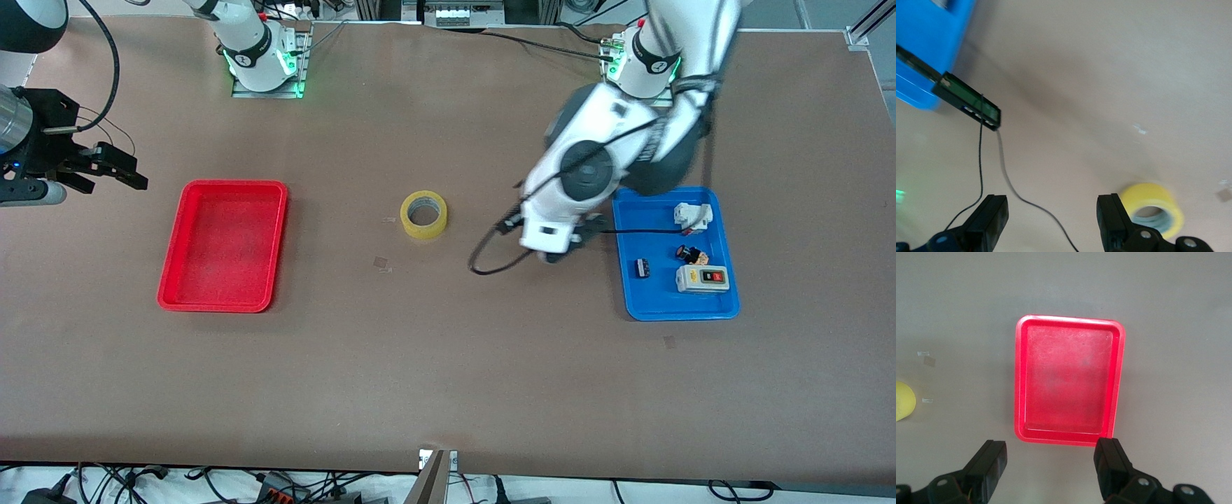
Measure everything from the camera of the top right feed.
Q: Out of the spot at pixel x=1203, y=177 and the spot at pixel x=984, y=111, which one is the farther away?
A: spot at pixel x=1203, y=177
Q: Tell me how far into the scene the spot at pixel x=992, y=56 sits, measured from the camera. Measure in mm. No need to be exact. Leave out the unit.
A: 357
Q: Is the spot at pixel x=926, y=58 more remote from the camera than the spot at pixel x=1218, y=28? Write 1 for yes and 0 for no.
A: 1
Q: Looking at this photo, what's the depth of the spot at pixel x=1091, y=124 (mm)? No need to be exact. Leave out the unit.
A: 379
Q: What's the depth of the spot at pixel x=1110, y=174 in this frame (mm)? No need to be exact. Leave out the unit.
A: 411
